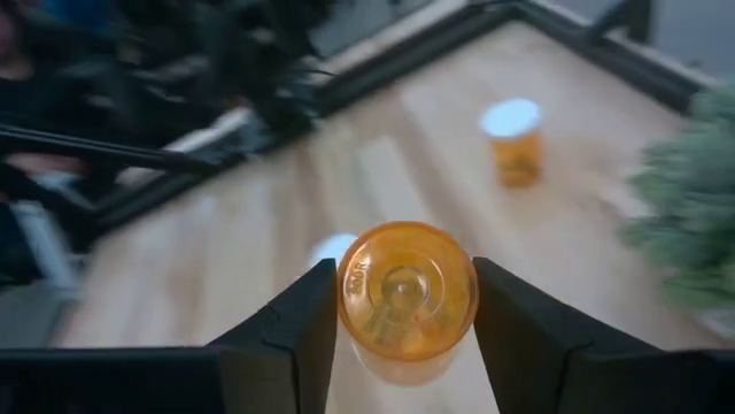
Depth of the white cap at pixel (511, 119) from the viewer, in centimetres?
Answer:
29.7cm
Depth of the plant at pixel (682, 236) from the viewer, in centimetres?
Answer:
16.6cm
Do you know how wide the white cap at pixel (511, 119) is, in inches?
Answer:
1.7in
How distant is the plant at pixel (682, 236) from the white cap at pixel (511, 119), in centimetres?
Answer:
15.8cm
